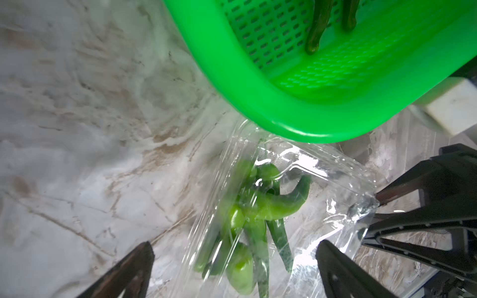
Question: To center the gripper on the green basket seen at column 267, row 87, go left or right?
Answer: right

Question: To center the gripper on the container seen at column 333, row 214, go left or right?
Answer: right

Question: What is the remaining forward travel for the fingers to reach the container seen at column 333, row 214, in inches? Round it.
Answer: 4 inches

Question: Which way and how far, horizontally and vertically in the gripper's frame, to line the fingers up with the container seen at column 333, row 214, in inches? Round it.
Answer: right: 5 inches, down: 3 inches

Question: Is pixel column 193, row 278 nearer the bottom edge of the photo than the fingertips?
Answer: yes

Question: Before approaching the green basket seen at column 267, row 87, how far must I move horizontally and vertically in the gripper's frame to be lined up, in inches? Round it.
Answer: right: 1 inch; up: 3 inches

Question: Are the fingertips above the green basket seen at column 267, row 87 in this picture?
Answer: no

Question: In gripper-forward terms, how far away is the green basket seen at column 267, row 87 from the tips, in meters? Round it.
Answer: 0.01 meters

